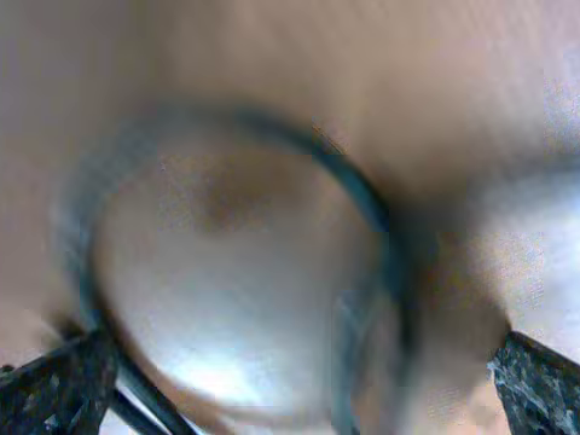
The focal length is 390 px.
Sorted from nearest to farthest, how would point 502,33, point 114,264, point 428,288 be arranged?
point 502,33 → point 428,288 → point 114,264

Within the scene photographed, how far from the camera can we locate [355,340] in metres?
0.108

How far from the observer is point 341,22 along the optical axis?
3.33 inches

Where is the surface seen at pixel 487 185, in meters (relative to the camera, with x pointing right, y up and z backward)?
(0.044, 0.007, -0.085)

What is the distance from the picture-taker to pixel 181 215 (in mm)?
112

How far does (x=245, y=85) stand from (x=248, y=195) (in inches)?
1.09

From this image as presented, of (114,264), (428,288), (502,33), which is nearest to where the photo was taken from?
(502,33)

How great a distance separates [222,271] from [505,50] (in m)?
0.088

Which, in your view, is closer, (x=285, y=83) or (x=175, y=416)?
(x=285, y=83)

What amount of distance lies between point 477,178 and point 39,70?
0.120 meters

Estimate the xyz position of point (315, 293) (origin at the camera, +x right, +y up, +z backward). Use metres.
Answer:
(0.007, -0.021, -0.107)

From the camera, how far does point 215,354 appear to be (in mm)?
124

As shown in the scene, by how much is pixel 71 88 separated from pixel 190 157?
0.040 metres

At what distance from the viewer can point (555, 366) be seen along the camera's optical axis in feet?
0.236

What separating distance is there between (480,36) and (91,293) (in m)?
0.134

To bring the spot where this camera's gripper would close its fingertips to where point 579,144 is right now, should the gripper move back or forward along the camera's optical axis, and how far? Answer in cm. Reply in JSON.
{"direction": "back", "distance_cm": 1.8}

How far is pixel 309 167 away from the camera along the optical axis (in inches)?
3.80

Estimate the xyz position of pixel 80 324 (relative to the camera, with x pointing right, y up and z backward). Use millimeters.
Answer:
(-73, -37, -140)

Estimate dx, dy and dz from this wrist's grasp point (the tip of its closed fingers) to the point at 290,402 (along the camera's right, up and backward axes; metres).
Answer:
(-0.004, -0.023, -0.026)

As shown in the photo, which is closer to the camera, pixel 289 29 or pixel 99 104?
pixel 289 29

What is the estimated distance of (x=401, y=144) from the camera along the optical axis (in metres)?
0.088

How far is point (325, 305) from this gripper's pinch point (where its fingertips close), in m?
0.017

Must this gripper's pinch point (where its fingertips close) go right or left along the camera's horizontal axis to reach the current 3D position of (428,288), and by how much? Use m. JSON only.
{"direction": "right", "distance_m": 0.030}

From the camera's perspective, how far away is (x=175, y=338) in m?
0.128

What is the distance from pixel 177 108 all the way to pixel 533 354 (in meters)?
0.101

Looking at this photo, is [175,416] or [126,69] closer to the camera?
[126,69]

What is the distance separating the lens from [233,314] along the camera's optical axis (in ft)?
0.386
